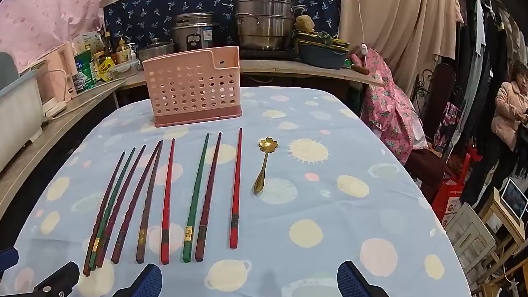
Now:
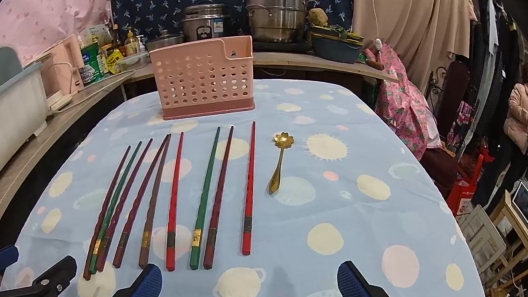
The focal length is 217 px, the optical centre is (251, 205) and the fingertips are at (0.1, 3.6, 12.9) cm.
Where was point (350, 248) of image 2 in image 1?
[330, 241]
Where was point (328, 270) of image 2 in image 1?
[309, 260]
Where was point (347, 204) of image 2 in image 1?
[327, 202]
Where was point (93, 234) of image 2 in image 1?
[92, 233]
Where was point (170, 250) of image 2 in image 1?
[164, 245]
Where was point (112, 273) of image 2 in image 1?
[110, 268]
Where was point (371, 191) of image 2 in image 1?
[350, 190]
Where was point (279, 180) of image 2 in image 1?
[264, 182]
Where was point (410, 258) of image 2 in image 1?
[389, 250]
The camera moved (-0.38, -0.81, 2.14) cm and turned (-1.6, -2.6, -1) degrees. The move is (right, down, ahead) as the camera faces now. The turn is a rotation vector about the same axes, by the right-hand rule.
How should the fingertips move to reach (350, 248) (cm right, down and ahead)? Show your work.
Same point in image 1: (330, 241)
Lens distortion: too large to triangulate
Depth by eye ≈ 18.7 cm
Right of the camera ≈ 9.4 cm
Down from the camera ≈ 4.1 cm
Offset = (right, down, depth) - fingertips = (9.4, 4.1, 18.7) - (0.1, 3.6, 12.9) = (9.3, 0.5, 5.8) cm
Would closing now pinch that exact spot? no
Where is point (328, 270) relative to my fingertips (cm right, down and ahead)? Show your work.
Same point in image 1: (309, 260)
Lens distortion: too large to triangulate
Depth by eye ≈ 17.5 cm
Right of the camera ≈ 6.8 cm
Down from the camera ≈ 5.6 cm
Offset = (right, down, depth) - fingertips = (6.8, 5.6, 17.5) - (0.1, 3.6, 12.9) = (6.7, 2.0, 4.6) cm
Would closing now pinch that exact spot? no
